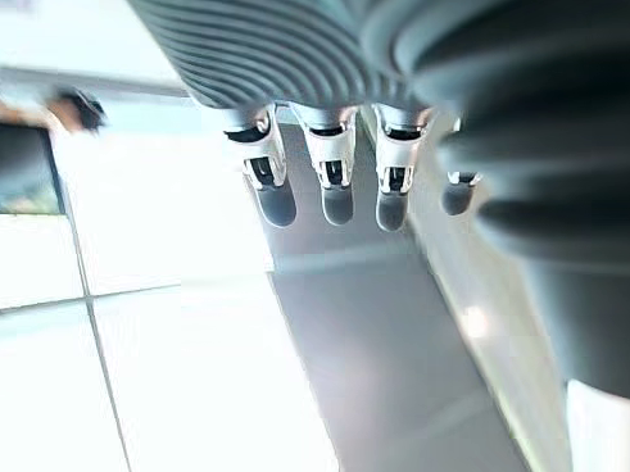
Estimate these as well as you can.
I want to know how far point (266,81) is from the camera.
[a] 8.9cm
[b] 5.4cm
[a] 8.9cm
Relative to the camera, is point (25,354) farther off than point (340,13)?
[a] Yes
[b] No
[a] Yes
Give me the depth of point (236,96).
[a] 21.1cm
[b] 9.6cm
[b] 9.6cm
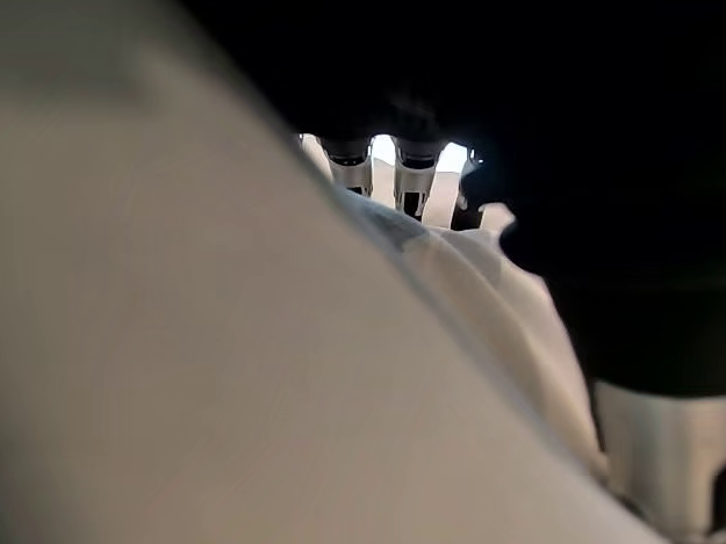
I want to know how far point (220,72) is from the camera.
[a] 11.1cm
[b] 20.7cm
[a] 11.1cm
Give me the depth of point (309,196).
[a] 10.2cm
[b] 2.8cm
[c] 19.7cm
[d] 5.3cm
[a] 10.2cm
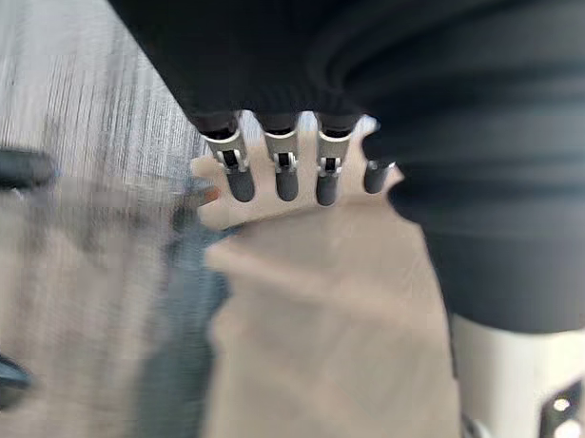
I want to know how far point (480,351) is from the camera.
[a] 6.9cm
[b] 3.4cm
[a] 6.9cm
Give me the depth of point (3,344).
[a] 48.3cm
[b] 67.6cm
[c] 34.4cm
[a] 48.3cm
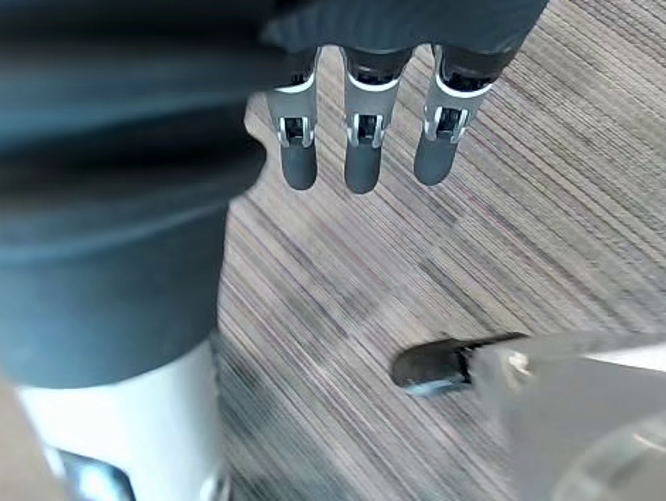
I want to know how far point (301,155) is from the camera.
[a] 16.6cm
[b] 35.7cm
[a] 16.6cm
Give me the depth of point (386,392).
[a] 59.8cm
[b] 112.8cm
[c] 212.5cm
[a] 59.8cm
